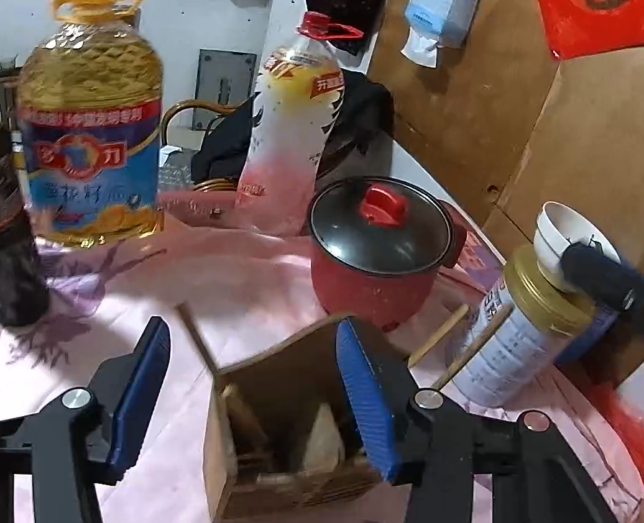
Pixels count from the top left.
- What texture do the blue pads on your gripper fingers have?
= The blue pads have a ridged texture.
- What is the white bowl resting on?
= The gold-lidded can
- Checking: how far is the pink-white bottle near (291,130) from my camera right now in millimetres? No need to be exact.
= 416
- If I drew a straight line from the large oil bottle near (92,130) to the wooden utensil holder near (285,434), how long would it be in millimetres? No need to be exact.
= 319
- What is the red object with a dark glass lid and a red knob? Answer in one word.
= Pot
